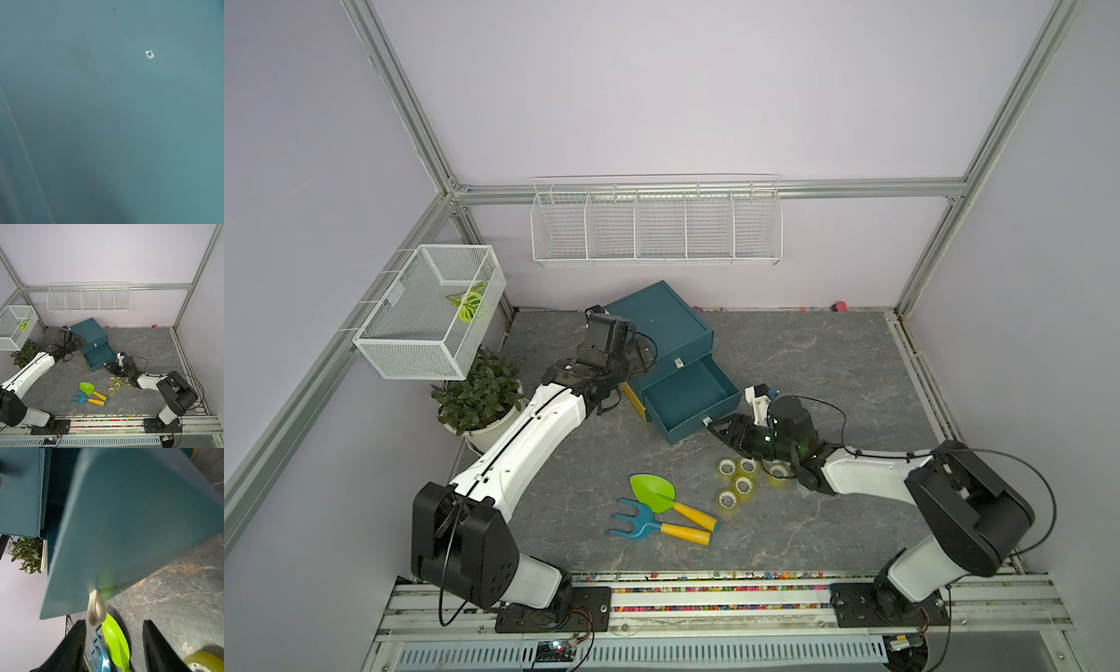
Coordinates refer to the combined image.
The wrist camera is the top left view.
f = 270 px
Which is further into the scene, the teal drawer cabinet at column 123, row 42 or point column 54, row 120? Reply in plain English. Answer: Probably the teal drawer cabinet at column 123, row 42.
So how far away from us is point column 150, row 175 in this picture? (in millimeters) Reply in plain English. Answer: The camera is 123 millimeters from point column 150, row 175.
What's the depth to point column 192, row 161? (in millimeters) Reply in plain English. Answer: The camera is 140 millimeters from point column 192, row 161.
Would point column 96, row 145 be farther from the viewpoint than point column 202, row 105? Answer yes or no. Answer: No.
How far away from the viewer does point column 165, row 40 sit? (in millimeters) Reply in plain English. Answer: Close to 158 millimeters.
Please tell me the depth of point column 209, row 14 as seen from the camera. (in millimeters) Reply in plain English. Answer: 187 millimeters from the camera.
